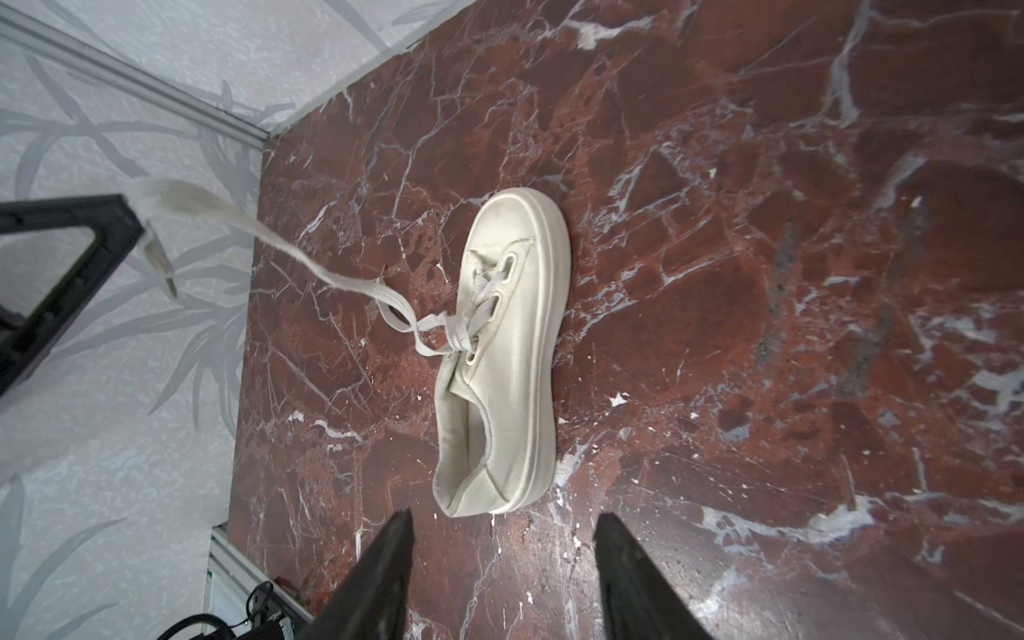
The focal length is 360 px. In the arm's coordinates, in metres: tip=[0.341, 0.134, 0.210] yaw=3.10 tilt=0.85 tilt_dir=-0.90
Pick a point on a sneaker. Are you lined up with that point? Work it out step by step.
Sneaker: pixel (492, 392)
Going straight down, the gripper lands at: (663, 432)
Gap right in the image ≈ -0.096 m
Gap up in the image ≈ 0.026 m
Image right, in the arm's axes = (cos(yaw), sin(yaw)) = (cos(3.10), sin(3.10)) = (-0.999, 0.042)
Image up, in the arm's axes = (-sin(yaw), cos(yaw)) = (-0.042, -0.999)
Move = gap right × image right + gap up × image up = -0.096 × (-0.999, 0.042) + 0.026 × (-0.042, -0.999) = (0.095, -0.030) m
Target = tip + move = (0.341, 0.134) + (0.095, -0.030) = (0.436, 0.104) m
Distance to move = √(0.095² + (-0.030)²) = 0.100 m
Lined up (within 0.02 m)? 0.100 ≥ 0.02, so no
